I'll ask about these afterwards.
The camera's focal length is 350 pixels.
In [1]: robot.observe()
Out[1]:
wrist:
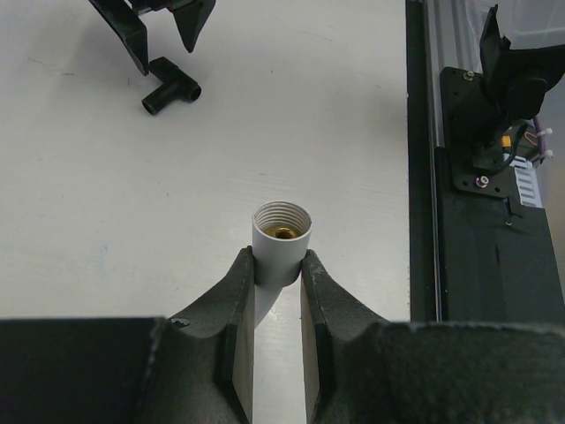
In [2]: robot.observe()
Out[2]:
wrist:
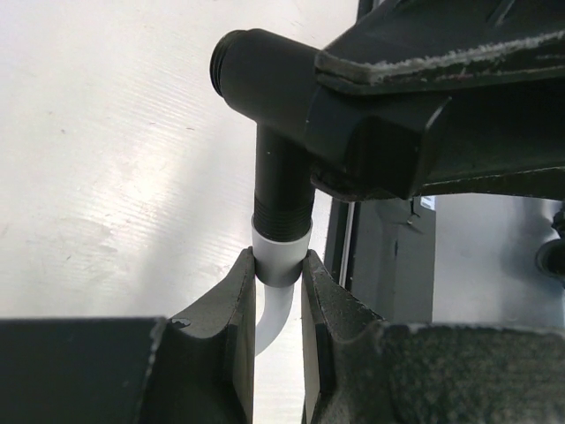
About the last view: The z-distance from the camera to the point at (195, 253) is 30.5 cm.
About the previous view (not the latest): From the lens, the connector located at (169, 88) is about 39.1 cm away.
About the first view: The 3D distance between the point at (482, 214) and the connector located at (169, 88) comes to 38.6 cm.
